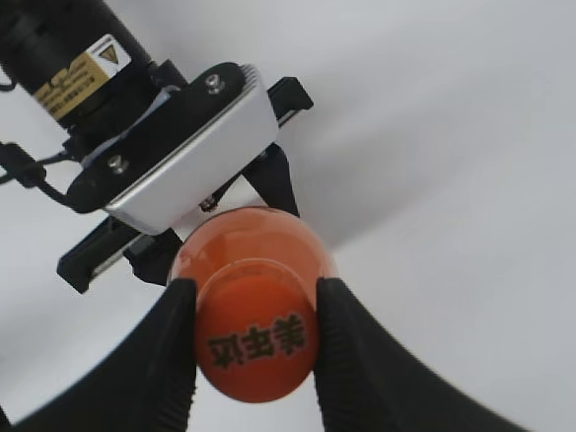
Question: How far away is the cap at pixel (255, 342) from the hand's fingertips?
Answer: About 1.7 cm.

